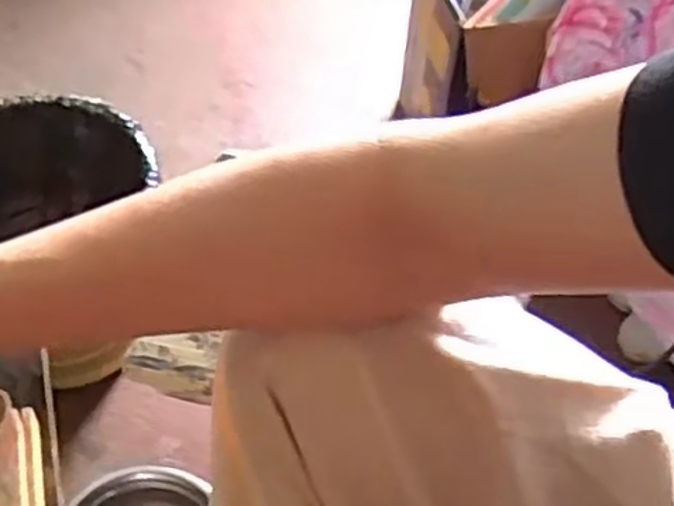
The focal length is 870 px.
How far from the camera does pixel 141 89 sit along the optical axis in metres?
1.48

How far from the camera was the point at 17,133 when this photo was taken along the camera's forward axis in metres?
0.96

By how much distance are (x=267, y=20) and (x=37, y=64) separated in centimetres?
40.1

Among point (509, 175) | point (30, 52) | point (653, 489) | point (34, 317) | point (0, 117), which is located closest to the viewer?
point (509, 175)

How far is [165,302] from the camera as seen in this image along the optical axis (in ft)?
1.38

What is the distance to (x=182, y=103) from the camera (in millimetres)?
1477

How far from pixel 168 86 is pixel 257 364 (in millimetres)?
1112

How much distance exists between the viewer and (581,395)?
1.490ft

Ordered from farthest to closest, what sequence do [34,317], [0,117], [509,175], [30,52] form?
[30,52] → [0,117] → [34,317] → [509,175]

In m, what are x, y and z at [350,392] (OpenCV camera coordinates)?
(0.007, 0.073, 0.445)

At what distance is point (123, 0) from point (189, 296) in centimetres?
128.2

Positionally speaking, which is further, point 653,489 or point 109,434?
point 109,434

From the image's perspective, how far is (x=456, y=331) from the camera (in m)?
0.45

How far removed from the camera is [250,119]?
1.40 meters

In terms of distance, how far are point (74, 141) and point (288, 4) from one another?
0.70m

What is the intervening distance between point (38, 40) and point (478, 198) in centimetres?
127.1

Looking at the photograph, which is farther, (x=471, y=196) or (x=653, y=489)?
(x=653, y=489)

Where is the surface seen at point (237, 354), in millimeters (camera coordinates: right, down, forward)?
(-53, 55, 457)

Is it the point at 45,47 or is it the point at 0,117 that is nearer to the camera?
the point at 0,117

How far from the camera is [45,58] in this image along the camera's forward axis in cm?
145.3

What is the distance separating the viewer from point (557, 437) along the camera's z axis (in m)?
0.45

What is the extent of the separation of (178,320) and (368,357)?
0.10 meters

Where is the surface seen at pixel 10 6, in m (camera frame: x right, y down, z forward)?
(-0.567, -0.424, 1.524)
